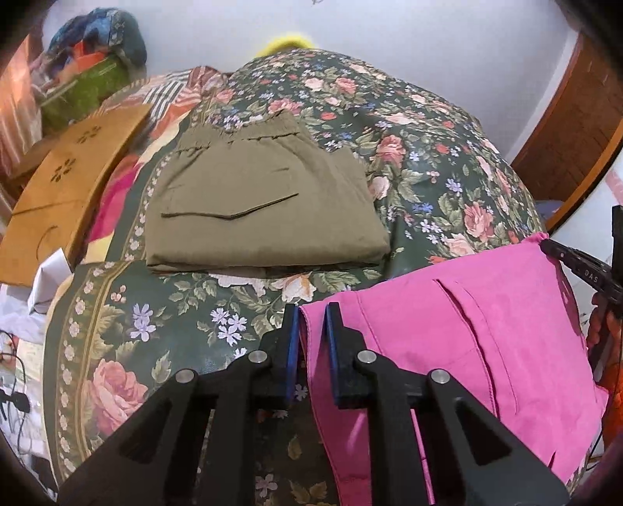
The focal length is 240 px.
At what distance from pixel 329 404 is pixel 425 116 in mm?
513

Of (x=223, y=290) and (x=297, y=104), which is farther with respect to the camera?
(x=297, y=104)

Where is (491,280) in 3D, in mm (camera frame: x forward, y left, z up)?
(144, -136, -22)

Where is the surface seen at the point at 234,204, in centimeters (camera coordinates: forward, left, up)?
(18.0, 6.1, 3.7)

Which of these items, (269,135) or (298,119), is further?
(298,119)

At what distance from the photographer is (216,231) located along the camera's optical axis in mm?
166

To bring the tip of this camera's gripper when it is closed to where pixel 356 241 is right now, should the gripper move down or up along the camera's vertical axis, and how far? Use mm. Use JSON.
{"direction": "up", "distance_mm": 42}

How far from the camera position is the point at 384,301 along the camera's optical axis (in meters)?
0.130

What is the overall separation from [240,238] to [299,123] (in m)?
0.183

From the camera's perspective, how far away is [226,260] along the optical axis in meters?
0.163

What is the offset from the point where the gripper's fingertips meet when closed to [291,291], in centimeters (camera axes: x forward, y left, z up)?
(4.6, 1.6, 0.5)

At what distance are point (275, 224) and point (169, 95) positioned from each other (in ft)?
2.350

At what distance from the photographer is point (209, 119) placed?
0.358 metres

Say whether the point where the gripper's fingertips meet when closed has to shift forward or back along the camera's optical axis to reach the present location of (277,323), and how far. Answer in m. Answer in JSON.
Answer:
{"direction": "forward", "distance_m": 0.024}

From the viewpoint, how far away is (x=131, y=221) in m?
0.209

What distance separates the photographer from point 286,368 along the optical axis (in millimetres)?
73

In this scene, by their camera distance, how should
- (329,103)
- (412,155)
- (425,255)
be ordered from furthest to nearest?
(329,103) → (412,155) → (425,255)

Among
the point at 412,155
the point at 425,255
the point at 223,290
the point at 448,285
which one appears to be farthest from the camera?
the point at 412,155

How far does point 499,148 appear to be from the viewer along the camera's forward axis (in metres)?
1.563

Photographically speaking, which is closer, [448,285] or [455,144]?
[448,285]

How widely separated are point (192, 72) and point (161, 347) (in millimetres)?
869

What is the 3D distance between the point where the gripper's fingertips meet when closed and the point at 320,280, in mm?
58

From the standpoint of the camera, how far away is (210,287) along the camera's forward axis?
15.9 cm

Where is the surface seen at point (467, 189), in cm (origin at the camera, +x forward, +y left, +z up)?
(27.1, -21.2, 8.4)

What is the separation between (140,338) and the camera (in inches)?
4.55

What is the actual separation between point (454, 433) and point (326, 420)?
0.062 metres

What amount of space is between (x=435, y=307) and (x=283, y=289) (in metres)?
0.108
